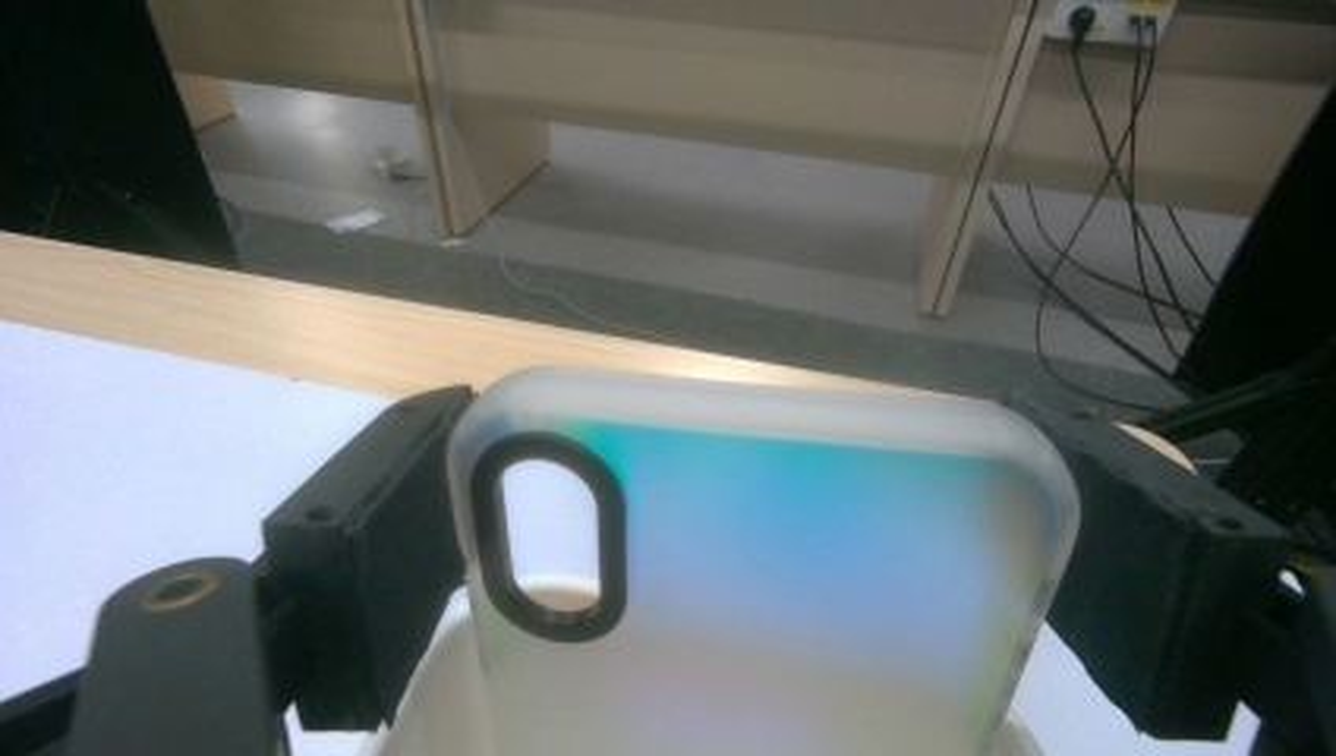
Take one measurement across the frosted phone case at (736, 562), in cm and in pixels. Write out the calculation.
Actual size ≈ 6.9 cm
Edges: (471, 562), (1063, 562)
Size in pixels = 1063 - 471 = 592 px
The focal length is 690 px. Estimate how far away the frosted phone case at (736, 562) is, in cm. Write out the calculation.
Distance from the camera = focal length × actual size / size in pixels = 690 × 6.9 / 592 = 8.0 cm
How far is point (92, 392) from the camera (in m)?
0.302
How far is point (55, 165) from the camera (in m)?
1.170
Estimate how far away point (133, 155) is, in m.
1.164
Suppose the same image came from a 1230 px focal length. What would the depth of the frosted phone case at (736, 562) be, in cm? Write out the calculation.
Distance from the camera = focal length × actual size / size in pixels = 1230 × 6.9 / 592 = 14.3 cm
